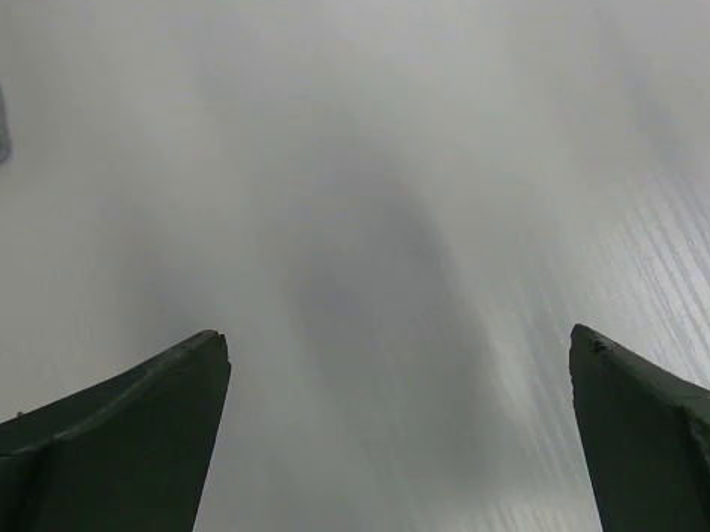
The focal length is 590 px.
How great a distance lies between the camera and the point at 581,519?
0.17 meters

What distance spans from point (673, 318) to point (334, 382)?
0.357 ft

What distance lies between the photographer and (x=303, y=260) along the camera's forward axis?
0.633ft

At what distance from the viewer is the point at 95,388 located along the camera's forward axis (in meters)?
0.10

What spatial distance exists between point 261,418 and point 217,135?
0.10 m

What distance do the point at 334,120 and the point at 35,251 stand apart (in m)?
0.11

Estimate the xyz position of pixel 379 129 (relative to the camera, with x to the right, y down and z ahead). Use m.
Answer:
(0.008, -0.045, 0.195)

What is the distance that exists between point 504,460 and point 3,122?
20.3cm

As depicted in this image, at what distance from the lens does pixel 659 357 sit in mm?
177

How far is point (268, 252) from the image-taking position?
0.638 ft

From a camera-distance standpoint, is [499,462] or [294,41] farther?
[294,41]

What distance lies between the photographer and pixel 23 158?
208mm

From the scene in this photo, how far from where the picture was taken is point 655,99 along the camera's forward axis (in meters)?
0.18

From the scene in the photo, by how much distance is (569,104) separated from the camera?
18.8cm

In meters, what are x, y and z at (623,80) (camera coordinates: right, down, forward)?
(0.088, -0.061, 0.186)

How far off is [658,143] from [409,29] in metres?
0.09

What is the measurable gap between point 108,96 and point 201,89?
0.108 ft

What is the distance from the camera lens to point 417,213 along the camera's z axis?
19.0cm

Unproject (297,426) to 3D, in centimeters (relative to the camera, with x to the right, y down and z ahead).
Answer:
(-1.8, 5.1, 18.8)

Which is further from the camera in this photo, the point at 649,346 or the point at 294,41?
the point at 294,41
